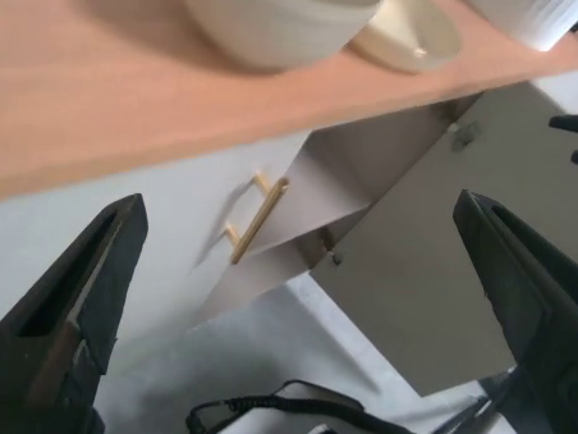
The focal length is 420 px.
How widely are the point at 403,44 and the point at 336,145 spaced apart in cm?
51.4

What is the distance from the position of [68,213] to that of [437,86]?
324mm

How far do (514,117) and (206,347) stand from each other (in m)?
0.753

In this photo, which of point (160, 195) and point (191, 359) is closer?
point (160, 195)

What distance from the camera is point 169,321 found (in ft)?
2.063

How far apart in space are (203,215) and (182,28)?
0.144m

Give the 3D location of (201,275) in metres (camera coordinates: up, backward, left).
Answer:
(-0.073, -0.516, 0.109)

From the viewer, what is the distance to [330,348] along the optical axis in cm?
109.7

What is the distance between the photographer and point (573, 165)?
0.580m

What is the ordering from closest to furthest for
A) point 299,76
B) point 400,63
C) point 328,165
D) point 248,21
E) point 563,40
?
point 248,21, point 299,76, point 400,63, point 563,40, point 328,165

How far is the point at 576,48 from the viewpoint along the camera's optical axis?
2.254ft

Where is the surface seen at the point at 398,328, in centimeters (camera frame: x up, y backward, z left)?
(-24.4, -91.7, -23.9)

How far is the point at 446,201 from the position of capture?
721 mm

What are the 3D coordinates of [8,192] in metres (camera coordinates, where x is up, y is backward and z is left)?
(0.010, -0.167, 0.116)

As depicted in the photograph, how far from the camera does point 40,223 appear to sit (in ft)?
0.709

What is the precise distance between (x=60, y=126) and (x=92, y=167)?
2.5 centimetres

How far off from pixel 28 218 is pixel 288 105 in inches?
6.50

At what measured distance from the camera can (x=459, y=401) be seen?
1210 mm

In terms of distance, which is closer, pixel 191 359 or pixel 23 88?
pixel 23 88

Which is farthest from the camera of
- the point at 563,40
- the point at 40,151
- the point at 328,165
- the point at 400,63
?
the point at 328,165

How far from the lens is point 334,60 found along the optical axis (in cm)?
33.6

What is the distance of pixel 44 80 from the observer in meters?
0.202

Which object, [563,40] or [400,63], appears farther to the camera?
[563,40]
